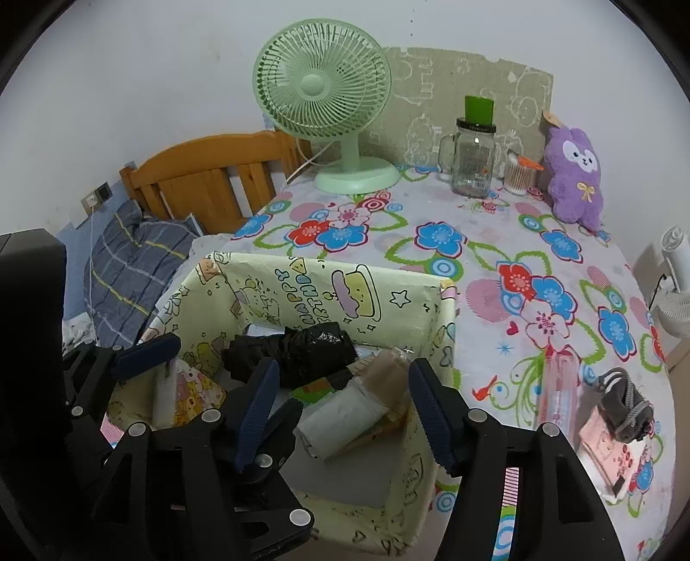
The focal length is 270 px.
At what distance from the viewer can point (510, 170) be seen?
1.347 ft

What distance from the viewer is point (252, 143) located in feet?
1.941

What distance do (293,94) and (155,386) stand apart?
0.398 metres

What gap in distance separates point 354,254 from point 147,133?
997 millimetres

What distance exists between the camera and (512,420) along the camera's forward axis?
17.3cm

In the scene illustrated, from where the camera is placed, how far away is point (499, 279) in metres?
0.281

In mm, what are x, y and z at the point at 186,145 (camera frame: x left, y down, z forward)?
(503, -481, 643)

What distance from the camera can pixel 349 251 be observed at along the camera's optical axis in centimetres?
34.6

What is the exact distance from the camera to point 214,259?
0.205 metres

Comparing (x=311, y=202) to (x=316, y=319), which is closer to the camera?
(x=316, y=319)

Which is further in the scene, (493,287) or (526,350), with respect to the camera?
(493,287)

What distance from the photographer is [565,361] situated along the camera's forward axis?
0.194 m

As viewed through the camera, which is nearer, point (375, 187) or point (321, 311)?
point (321, 311)

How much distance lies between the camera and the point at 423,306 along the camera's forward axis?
0.167 m

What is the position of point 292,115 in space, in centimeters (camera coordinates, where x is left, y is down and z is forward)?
(7.8, -28.0, 33.8)

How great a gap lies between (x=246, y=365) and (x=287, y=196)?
1.278 ft

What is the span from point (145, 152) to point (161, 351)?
108.9 cm

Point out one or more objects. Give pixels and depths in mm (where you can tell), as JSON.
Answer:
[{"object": "small grey pouch", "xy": [625, 408]}, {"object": "worktop", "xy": [496, 242], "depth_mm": 330}, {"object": "glass jar", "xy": [472, 160]}, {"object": "purple plush toy", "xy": [573, 181]}]
